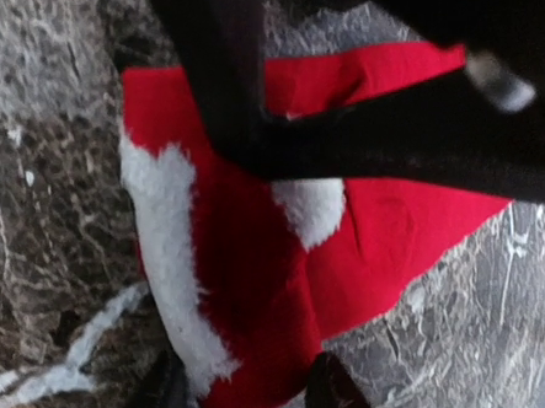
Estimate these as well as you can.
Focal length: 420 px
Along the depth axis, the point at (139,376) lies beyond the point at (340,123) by 3 centimetres.
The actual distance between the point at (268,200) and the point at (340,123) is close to 3 centimetres.
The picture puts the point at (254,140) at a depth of 8 centimetres.
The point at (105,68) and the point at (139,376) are 7 centimetres apart.
